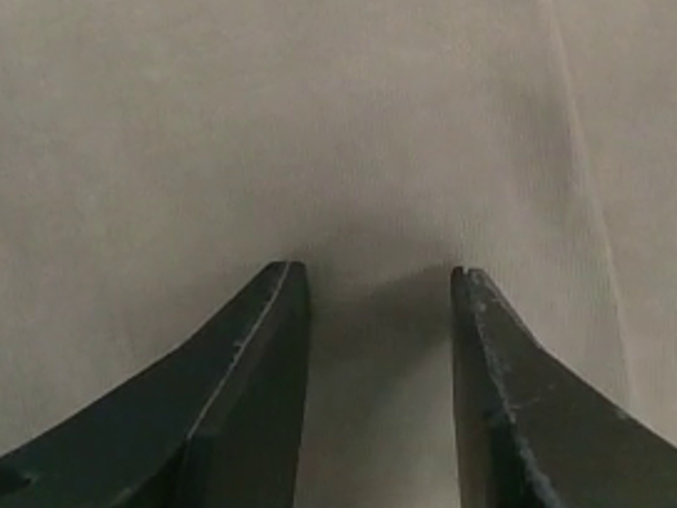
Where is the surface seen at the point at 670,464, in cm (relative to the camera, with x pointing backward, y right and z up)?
(-7.7, 2.6, -1.7)

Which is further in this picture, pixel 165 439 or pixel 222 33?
pixel 222 33

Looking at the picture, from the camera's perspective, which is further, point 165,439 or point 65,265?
point 65,265

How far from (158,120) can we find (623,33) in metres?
0.08

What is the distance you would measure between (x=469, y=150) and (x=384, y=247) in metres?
0.02

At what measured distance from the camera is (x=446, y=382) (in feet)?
0.56

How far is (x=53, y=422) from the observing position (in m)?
0.16

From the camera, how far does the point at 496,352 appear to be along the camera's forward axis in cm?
10.6

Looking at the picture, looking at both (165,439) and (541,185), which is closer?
(165,439)

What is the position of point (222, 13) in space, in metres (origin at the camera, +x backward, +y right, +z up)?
(-0.144, -0.017, 0.036)

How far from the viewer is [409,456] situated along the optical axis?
17.6 centimetres

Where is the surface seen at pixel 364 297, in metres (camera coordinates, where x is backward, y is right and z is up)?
(-0.163, 0.005, -0.007)

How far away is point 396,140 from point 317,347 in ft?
0.12

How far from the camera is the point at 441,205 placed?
0.520 feet

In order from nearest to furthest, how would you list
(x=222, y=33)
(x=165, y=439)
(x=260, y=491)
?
1. (x=165, y=439)
2. (x=260, y=491)
3. (x=222, y=33)

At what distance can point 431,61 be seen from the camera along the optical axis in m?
0.15

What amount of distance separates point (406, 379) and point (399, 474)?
18 mm

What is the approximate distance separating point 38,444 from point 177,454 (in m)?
0.01

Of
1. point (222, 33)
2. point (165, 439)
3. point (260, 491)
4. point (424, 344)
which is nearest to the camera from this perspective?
point (165, 439)

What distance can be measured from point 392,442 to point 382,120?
0.190 feet

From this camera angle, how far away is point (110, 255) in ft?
0.50

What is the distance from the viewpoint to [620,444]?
8.2 centimetres

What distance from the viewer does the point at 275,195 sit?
0.504 ft
